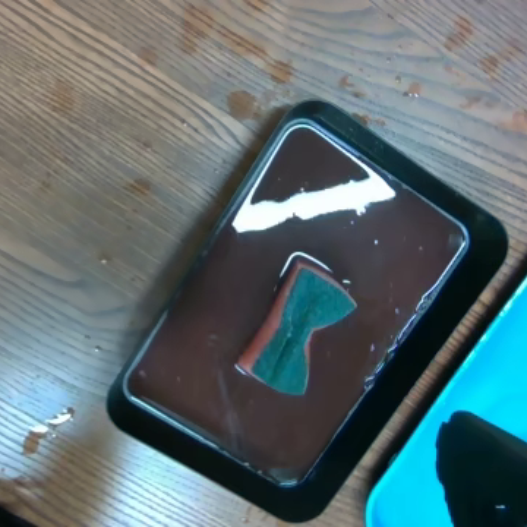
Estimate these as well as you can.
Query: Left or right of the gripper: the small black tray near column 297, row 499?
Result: right
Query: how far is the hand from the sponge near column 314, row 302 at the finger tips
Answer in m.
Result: 0.284
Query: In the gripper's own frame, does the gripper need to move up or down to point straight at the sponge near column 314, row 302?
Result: down
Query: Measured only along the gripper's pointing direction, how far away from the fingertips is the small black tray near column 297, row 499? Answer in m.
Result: 0.190
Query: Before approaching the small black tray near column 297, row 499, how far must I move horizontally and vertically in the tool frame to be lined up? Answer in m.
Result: 0.072 right, 0.268 down
